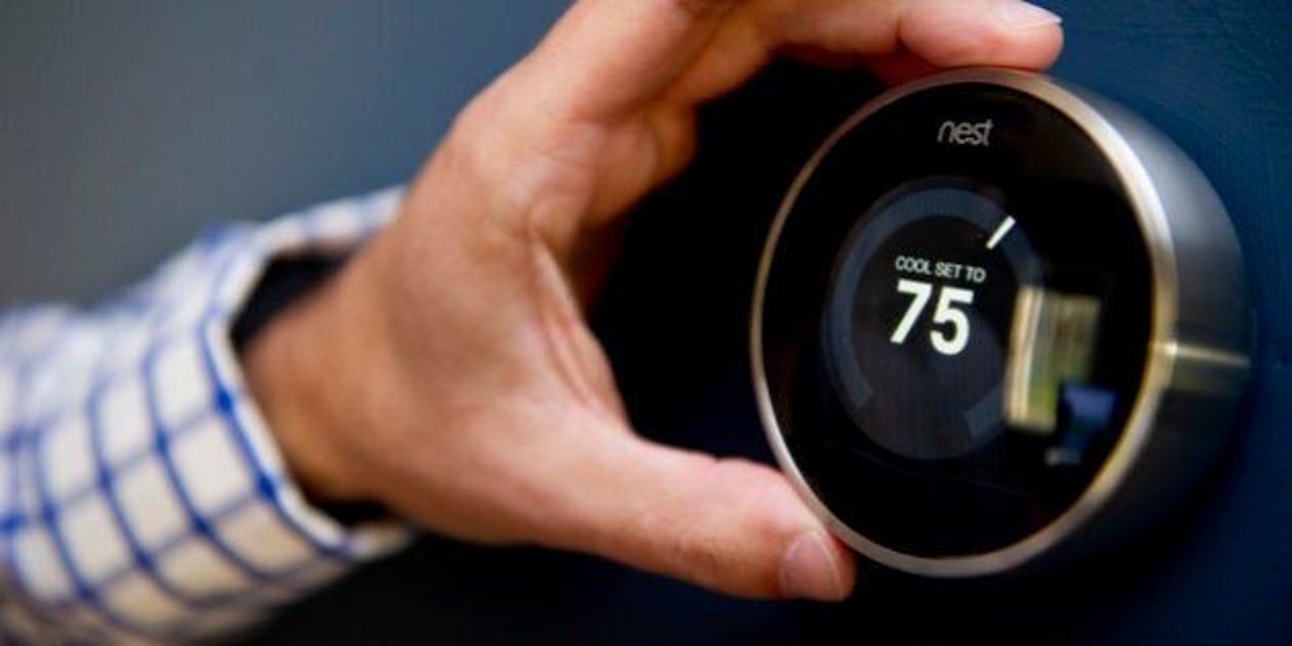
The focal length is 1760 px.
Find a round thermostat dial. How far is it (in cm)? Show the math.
Position in the image: (997, 325)
Endpoints: (870, 554), (1116, 107)
Span in the image = √((1116 - 870)² + (554 - 107)²) = 510 px
Actual span ≈ 8.0 cm
Depth = focal length × actual span / span in the image = 1760 × 8.0 / 510 = 27.6 cm
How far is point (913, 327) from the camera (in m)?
0.28
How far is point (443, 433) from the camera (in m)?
0.35
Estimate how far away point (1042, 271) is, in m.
0.27
